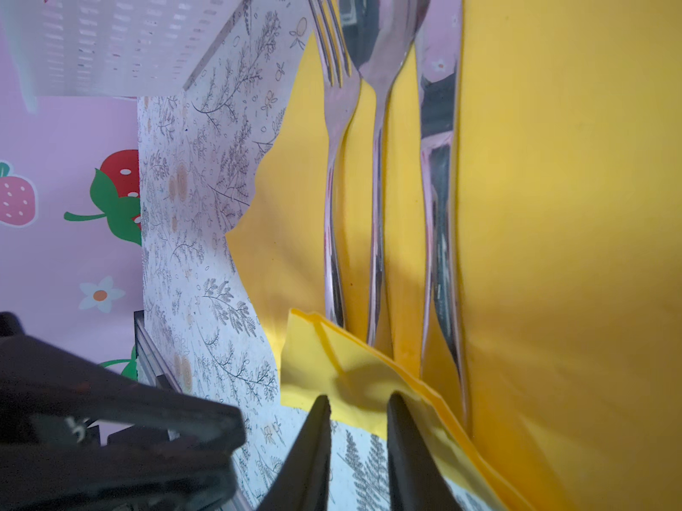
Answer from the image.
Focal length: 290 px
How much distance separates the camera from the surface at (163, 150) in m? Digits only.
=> 0.368
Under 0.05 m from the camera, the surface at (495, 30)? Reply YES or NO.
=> NO
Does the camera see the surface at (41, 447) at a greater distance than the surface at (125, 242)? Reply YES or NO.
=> NO
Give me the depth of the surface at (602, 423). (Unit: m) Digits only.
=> 0.064
